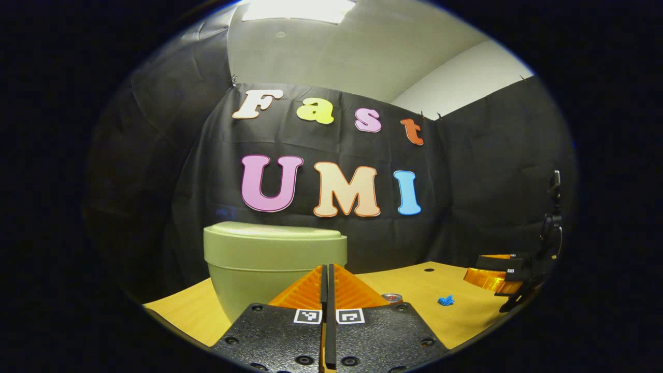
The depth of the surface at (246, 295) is 5 inches.
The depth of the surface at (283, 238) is 6 inches.
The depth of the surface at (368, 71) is 53 inches.
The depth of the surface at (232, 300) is 5 inches.
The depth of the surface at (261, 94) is 31 inches.
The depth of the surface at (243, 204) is 26 inches.
